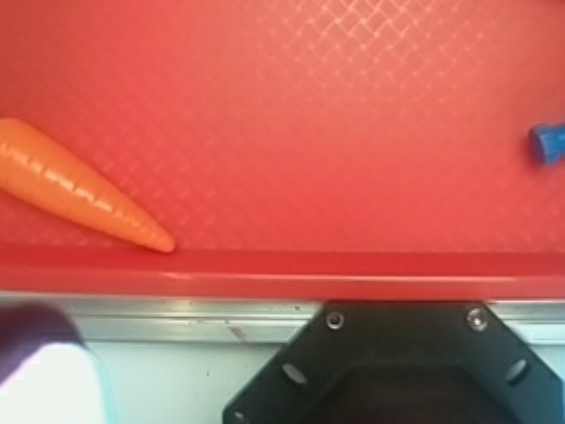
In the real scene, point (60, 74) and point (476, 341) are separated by twenty-two centimetres, point to point.
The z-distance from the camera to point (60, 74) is thirty centimetres.
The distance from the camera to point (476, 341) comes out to twenty-eight centimetres.
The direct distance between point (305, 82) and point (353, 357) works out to twelve centimetres.
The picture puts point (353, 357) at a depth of twenty-eight centimetres.
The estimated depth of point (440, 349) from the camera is twenty-eight centimetres.
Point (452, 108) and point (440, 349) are ten centimetres apart.
